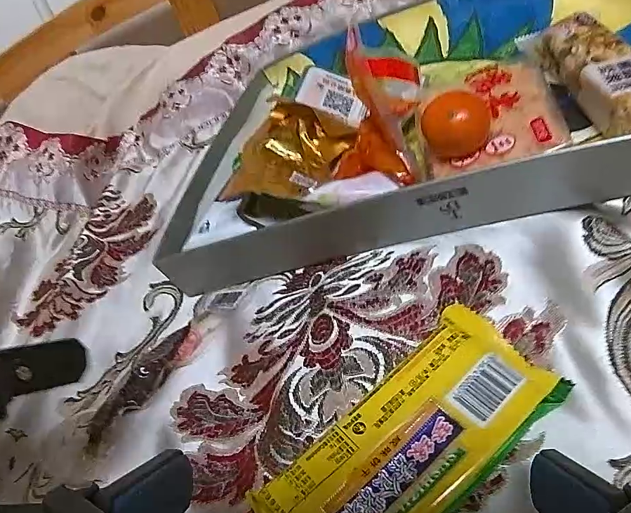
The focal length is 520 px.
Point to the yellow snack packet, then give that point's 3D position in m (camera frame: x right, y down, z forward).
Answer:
(412, 448), at (0.032, 0.063, 0.163)

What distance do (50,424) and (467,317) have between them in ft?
0.776

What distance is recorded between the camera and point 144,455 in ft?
0.685

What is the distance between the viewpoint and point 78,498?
3.18 inches

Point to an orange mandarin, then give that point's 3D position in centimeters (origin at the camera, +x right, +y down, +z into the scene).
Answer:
(455, 123), at (6.5, -6.5, 24.0)

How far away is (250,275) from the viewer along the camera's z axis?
303mm

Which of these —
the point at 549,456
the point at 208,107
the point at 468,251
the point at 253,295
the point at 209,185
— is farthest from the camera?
the point at 208,107

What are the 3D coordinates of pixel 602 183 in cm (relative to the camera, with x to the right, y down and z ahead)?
(12.3, -3.5, 20.4)

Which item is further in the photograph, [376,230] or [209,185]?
[209,185]

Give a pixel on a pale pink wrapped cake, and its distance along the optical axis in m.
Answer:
(517,114), 0.250 m

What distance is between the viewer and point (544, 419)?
16.2 cm

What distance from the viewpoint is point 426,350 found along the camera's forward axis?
0.613 ft

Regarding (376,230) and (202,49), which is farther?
(202,49)

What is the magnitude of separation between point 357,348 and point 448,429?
53 mm

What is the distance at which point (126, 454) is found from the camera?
0.213 m

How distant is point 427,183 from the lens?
0.228m

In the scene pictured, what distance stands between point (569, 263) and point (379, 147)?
0.373 ft

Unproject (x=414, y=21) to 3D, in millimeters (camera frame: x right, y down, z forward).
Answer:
(78, -201, 408)

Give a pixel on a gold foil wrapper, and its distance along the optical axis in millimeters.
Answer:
[286,153], 293 millimeters

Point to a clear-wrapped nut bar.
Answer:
[608,76]

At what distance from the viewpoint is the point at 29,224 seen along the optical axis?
0.493m

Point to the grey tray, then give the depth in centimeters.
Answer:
[496,195], 22.2 centimeters
